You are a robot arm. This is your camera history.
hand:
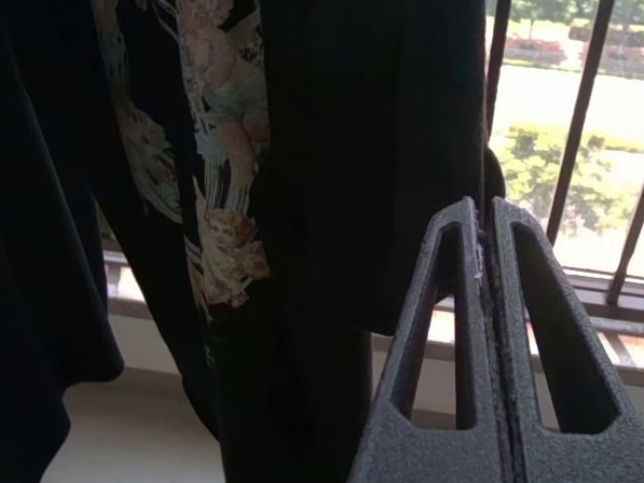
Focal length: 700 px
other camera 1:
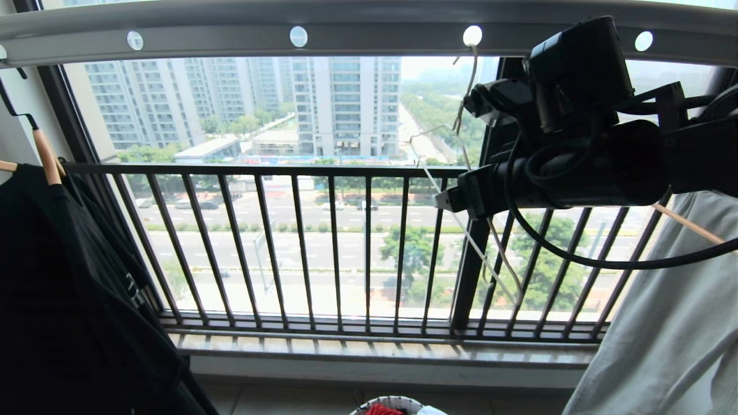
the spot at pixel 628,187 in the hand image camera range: 103.5 cm
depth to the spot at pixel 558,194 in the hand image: 103.2 cm
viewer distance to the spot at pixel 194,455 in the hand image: 130.7 cm
